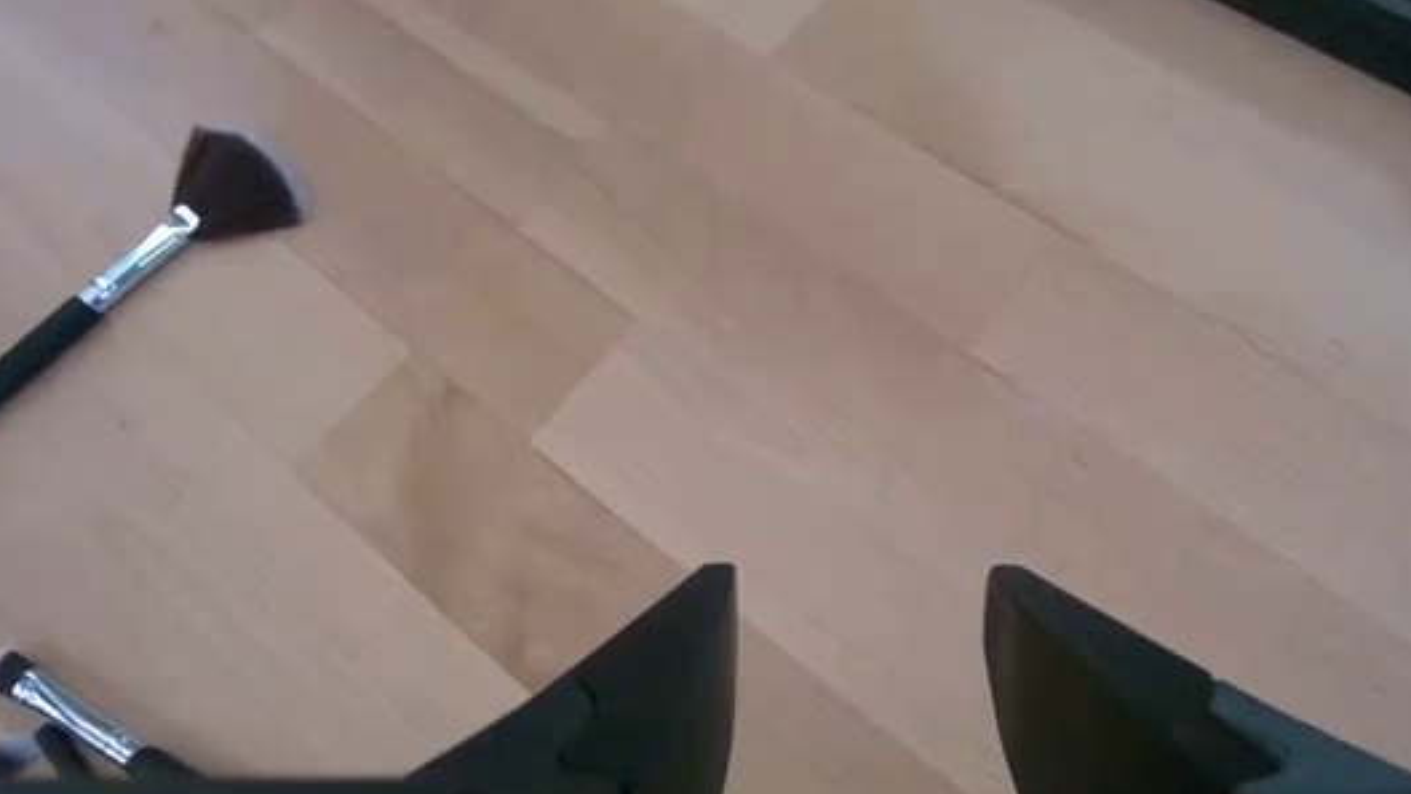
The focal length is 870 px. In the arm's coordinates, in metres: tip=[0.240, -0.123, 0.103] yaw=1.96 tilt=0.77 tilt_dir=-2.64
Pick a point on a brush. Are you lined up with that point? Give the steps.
Brush: pixel (233, 201)
Where the gripper would land if lowered vertically: (873, 736)
Offset right in the image ≈ -0.195 m
Offset up in the image ≈ 0.161 m
Image right, in the arm's axes = (cos(yaw), sin(yaw)) = (cos(1.96), sin(1.96)) = (-0.379, 0.925)
Image up, in the arm's axes = (-sin(yaw), cos(yaw)) = (-0.925, -0.379)
Move = offset right × image right + offset up × image up = -0.195 × (-0.379, 0.925) + 0.161 × (-0.925, -0.379) = (-0.075, -0.241) m
Target = tip + move = (0.240, -0.123) + (-0.075, -0.241) = (0.165, -0.364) m
Distance to move = √((-0.075)² + (-0.241)²) = 0.252 m
Lined up (within 0.02 m)? 0.252 ≥ 0.02, so no
